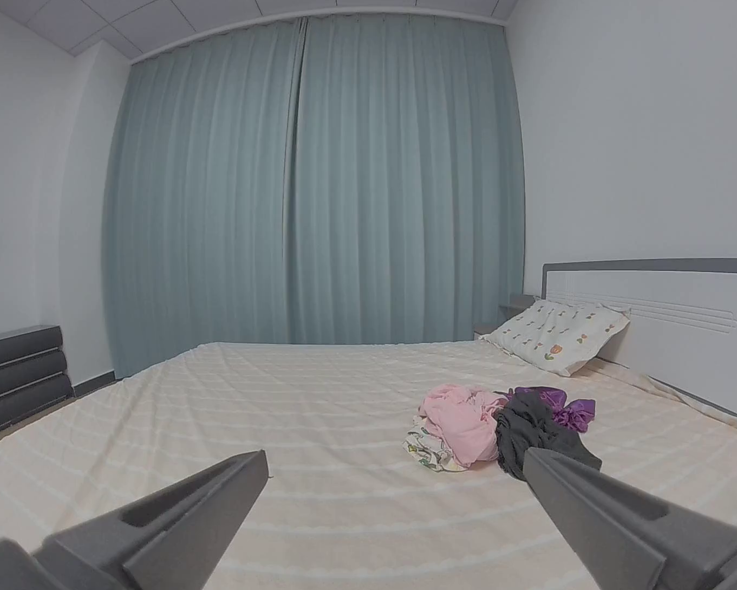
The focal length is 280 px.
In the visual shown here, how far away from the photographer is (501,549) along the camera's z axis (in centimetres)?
26.6

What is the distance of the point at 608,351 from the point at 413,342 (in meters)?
1.156

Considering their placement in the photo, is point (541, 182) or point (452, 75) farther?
point (452, 75)

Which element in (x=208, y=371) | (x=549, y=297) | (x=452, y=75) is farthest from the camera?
(x=452, y=75)

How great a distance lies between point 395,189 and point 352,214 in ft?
1.063

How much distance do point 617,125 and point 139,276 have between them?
3093 millimetres

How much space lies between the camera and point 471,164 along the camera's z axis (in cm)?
177.4

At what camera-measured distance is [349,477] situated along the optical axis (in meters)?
0.462

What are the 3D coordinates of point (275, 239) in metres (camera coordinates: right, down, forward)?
(-0.616, -0.370, 1.831)

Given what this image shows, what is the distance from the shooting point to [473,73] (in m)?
1.718

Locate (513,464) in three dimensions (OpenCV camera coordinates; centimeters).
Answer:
(26.6, 31.2, 42.3)

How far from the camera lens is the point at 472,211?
1794mm

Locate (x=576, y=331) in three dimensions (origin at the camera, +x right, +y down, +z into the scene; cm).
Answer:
(82.4, 13.3, 93.2)

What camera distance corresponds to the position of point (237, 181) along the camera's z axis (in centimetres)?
182.1

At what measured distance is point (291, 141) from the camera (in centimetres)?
180.7

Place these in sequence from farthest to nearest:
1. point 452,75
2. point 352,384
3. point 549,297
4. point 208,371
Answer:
point 452,75, point 549,297, point 208,371, point 352,384

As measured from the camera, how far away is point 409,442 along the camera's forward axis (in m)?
0.538

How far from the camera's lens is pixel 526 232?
1.750 meters

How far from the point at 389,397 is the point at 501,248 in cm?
147.1

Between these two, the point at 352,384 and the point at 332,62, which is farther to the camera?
the point at 332,62

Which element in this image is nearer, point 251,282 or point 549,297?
point 549,297

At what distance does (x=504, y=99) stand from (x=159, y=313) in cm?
304.4

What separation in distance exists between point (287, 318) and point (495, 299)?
4.744 feet
